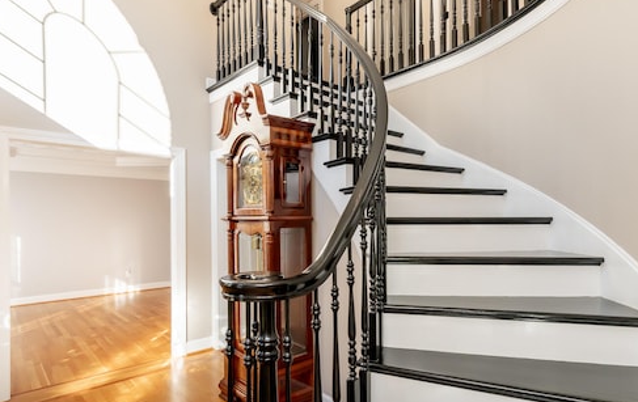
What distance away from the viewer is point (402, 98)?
326cm

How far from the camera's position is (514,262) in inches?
60.2

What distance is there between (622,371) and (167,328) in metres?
4.30

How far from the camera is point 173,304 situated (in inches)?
136

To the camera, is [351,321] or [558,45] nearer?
[351,321]

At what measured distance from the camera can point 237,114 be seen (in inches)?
105

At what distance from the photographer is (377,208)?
1.55 meters

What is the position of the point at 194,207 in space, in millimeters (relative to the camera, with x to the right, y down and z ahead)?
(-1216, 77, 3646)

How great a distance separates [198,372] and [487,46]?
3362mm

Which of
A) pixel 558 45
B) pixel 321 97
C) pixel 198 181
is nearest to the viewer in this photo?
pixel 558 45

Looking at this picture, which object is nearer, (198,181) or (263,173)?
(263,173)

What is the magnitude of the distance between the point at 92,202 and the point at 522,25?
6608 millimetres

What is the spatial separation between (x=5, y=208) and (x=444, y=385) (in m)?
3.20

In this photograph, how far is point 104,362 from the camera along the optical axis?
3.25 m

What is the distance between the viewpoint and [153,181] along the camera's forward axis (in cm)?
699

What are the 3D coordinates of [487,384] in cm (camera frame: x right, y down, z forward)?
(54, 59, 110)

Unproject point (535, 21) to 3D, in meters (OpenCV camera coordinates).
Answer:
(1.26, -1.04, 2.13)

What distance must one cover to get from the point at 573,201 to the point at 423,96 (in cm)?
156

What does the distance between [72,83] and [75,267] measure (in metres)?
4.15

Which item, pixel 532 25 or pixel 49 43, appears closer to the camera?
pixel 532 25

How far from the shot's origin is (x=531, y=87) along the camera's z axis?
215 centimetres

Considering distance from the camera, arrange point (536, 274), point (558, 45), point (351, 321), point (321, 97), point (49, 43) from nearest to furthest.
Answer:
point (351, 321), point (536, 274), point (558, 45), point (321, 97), point (49, 43)

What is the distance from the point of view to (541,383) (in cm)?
108
